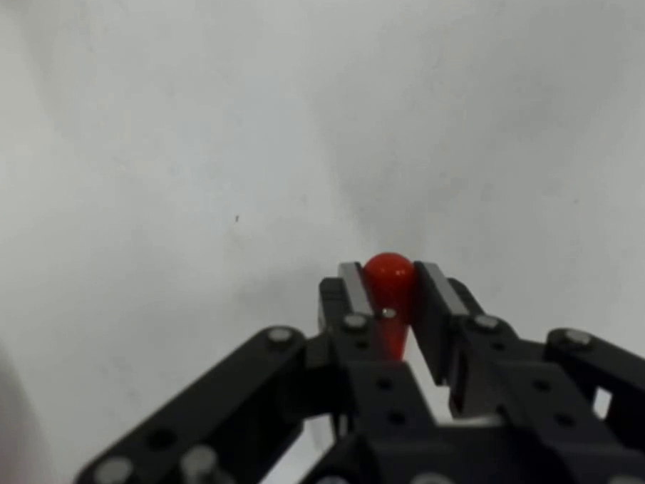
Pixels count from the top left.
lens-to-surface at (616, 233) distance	226 mm.
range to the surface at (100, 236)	178 mm.
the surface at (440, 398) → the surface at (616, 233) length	137 mm.
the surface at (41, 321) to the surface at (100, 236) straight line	38 mm.
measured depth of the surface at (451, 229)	208 mm.
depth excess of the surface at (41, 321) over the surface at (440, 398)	46 mm.
